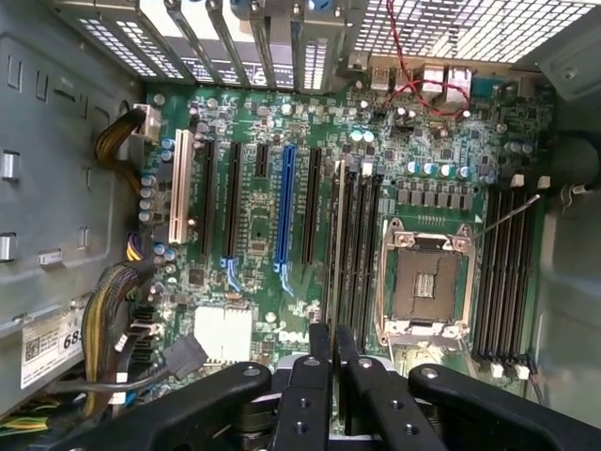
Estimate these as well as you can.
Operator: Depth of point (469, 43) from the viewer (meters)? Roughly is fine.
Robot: Its depth is about 0.23 m.
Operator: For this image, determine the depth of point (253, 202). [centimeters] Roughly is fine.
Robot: Somewhere near 29 cm.
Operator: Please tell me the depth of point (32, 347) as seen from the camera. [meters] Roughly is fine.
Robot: I'd estimate 0.20 m.
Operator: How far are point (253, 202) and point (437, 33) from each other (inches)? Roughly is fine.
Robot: Straight line: 7 in.
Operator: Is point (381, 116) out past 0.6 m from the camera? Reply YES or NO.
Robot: NO.
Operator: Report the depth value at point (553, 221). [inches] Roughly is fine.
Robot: Around 11 in.
